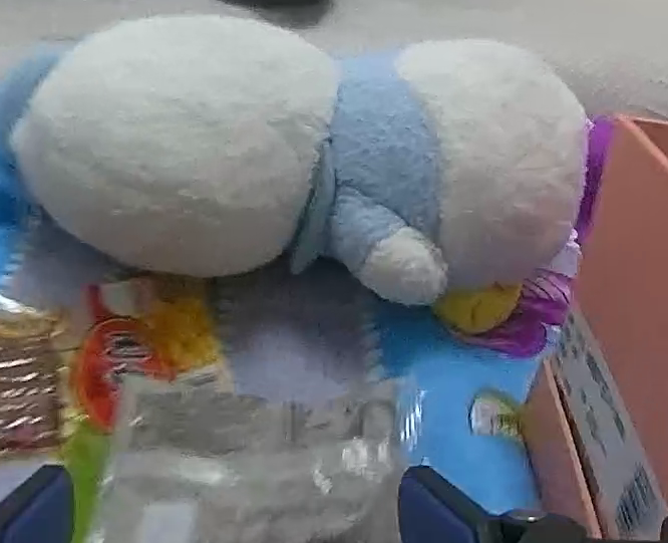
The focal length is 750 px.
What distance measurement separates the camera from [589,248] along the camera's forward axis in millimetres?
206

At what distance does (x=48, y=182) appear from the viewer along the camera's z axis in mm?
266

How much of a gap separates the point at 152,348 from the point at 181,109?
0.287 ft

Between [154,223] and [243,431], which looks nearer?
[243,431]

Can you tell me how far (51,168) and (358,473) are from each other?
15.9 cm

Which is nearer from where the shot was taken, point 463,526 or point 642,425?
point 463,526

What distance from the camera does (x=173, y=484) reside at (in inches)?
7.65

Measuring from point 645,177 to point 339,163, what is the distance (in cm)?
12.1

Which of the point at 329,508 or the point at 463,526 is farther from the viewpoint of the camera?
the point at 329,508

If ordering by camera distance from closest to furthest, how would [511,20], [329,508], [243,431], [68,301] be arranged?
[329,508]
[243,431]
[68,301]
[511,20]

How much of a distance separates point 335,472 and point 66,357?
0.117m

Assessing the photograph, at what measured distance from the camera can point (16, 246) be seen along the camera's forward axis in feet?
1.026

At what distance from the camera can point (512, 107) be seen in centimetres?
26.5

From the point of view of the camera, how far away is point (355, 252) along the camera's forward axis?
0.265 m

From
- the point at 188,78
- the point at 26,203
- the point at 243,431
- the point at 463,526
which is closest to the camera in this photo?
the point at 463,526

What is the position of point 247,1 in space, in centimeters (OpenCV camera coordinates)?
(-6.1, -20.1, 52.8)

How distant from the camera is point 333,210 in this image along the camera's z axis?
0.271 m

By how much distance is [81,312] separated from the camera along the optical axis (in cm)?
27.8

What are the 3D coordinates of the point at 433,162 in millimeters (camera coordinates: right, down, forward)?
(35, -38, 258)

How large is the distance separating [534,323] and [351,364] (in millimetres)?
81

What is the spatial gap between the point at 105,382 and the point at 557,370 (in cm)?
15.2

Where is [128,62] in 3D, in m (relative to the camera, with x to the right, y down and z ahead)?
(-0.073, -0.077, 0.258)

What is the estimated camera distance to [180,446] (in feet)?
0.679
